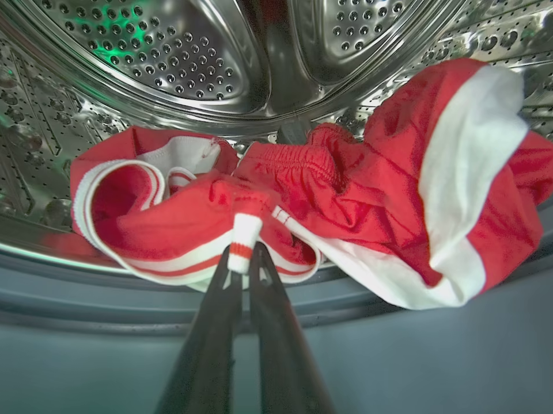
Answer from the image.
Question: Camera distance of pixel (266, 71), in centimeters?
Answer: 35

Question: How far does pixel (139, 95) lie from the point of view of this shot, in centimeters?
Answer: 34

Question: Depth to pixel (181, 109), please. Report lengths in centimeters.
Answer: 37

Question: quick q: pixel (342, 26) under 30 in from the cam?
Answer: Yes.

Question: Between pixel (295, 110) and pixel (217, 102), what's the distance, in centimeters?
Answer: 11

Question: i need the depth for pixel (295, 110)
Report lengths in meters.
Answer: 0.38

